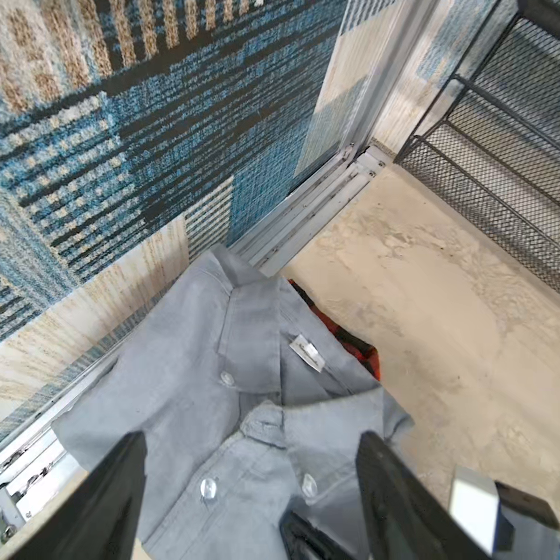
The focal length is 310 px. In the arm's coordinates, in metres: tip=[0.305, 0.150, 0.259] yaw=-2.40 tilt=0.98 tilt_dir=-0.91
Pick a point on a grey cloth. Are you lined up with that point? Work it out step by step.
Grey cloth: at (247, 421)
Where the gripper would land if it went straight down: (222, 455)
Error right in the picture ≈ 0.018 m
Error up in the picture ≈ 0.019 m
Picture right, in the arm's axes = (cos(yaw), sin(yaw)) = (cos(-2.40), sin(-2.40)) = (-0.737, -0.675)
Picture up, in the arm's axes = (-sin(yaw), cos(yaw)) = (0.675, -0.737)
Move = error right * picture right + error up * picture up = 0.018 * (-0.737, -0.675) + 0.019 * (0.675, -0.737) = (0.000, -0.026) m
Goal = tip + move = (0.305, 0.150) + (0.000, -0.026) = (0.305, 0.124) m
Length of the move = sqrt(0.000^2 + (-0.026)^2) = 0.026 m
Lined up (within 0.02 m)? 0.026 >= 0.02, so no
